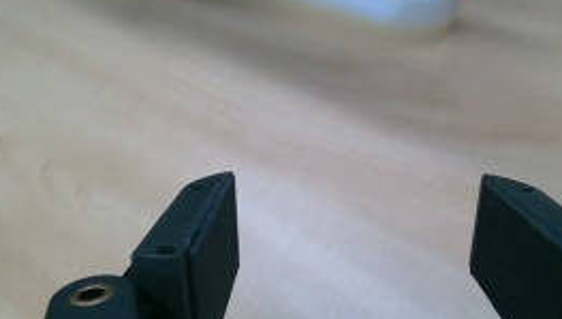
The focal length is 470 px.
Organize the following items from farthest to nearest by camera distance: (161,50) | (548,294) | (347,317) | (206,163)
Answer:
1. (161,50)
2. (206,163)
3. (347,317)
4. (548,294)

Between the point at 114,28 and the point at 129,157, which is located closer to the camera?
the point at 129,157

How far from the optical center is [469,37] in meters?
0.244

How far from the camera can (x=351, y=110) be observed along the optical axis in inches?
8.37

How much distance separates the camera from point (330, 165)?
0.191 m

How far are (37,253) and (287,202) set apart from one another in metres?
0.092

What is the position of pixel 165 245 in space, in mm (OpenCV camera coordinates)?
(-18, 14, 75)

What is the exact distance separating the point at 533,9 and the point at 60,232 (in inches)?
10.43

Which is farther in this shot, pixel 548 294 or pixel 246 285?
pixel 246 285

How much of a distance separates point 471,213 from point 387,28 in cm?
12.4

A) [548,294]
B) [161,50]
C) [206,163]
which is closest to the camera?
[548,294]

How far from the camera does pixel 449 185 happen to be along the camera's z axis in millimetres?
178

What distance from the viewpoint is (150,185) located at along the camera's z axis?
191mm

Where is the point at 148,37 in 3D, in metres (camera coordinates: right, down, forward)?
(-0.070, -0.065, 0.261)

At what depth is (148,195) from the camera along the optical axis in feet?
0.613

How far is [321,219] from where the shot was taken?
17.3cm

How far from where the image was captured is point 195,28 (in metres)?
0.263

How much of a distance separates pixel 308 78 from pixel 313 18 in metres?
0.054

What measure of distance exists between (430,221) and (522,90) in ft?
0.309

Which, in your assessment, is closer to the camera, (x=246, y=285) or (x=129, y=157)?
(x=246, y=285)

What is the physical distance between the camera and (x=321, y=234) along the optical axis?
16.8 centimetres

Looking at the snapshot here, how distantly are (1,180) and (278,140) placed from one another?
0.114 m

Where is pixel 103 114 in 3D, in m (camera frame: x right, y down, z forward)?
(-0.080, -0.020, 0.221)
